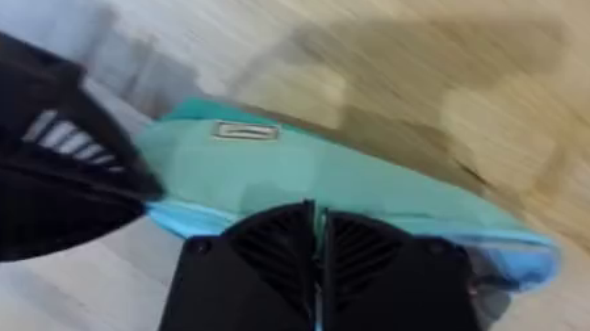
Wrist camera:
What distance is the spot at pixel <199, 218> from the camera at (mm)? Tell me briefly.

In camera coordinates, the spot at pixel <199, 218> has a depth of 230 mm.

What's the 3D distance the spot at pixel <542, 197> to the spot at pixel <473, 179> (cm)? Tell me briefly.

The distance from the spot at pixel <542, 197> to the spot at pixel <473, 179> is 4.5 cm.

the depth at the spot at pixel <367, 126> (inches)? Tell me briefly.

The spot at pixel <367, 126> has a depth from the camera of 11.9 in.

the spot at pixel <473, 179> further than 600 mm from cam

No.

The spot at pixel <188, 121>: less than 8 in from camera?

No.

